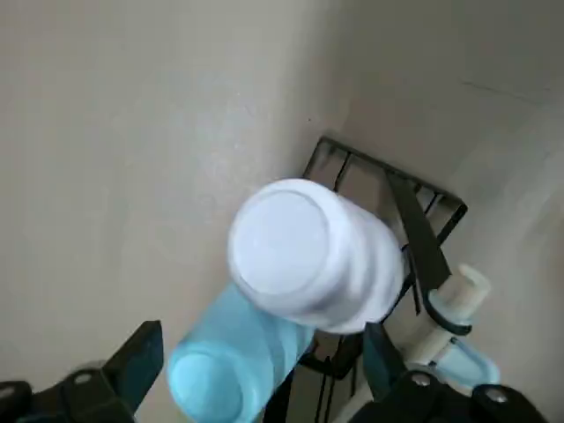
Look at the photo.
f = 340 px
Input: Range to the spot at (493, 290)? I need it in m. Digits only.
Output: 0.31
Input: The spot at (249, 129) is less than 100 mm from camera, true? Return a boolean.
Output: False
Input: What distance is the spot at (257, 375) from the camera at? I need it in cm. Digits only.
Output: 17
